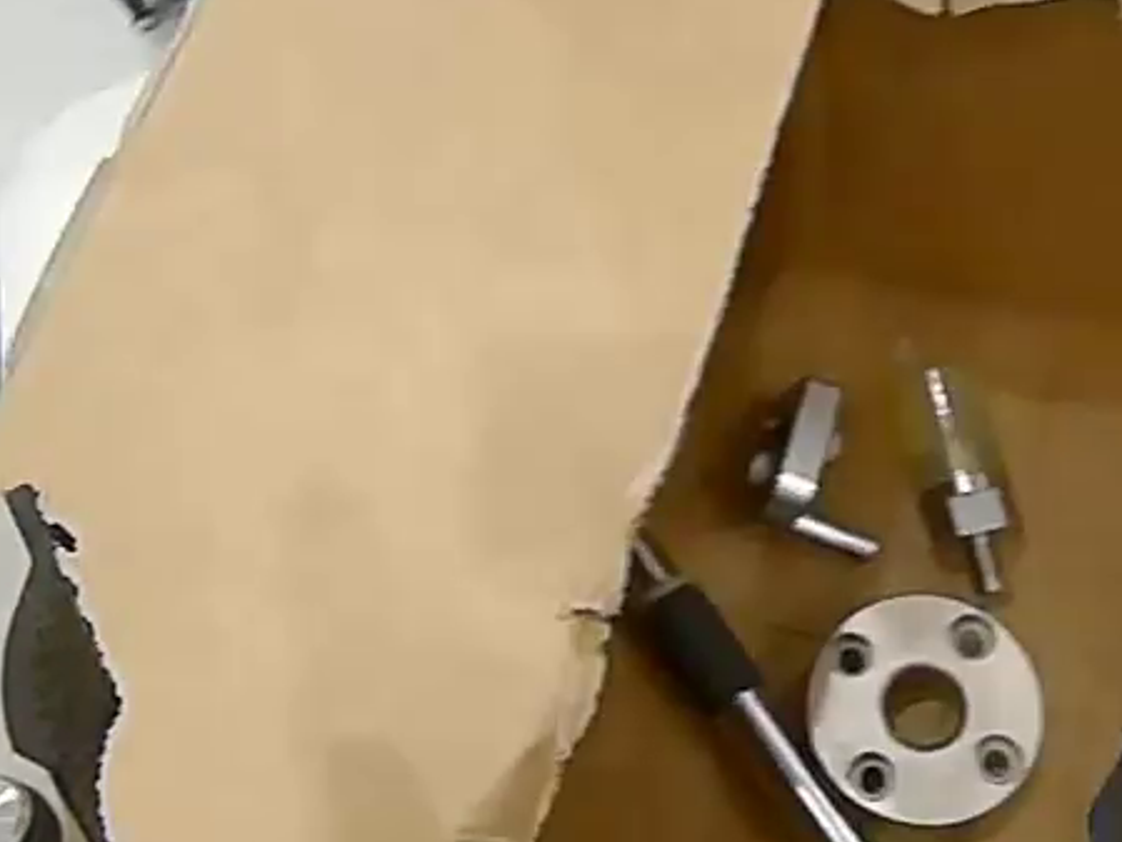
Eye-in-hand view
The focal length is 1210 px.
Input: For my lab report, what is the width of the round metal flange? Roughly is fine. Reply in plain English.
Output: 0.06 metres, roughly.
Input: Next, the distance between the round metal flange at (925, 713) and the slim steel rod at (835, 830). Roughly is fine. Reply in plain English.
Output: Approximately 0.04 metres.
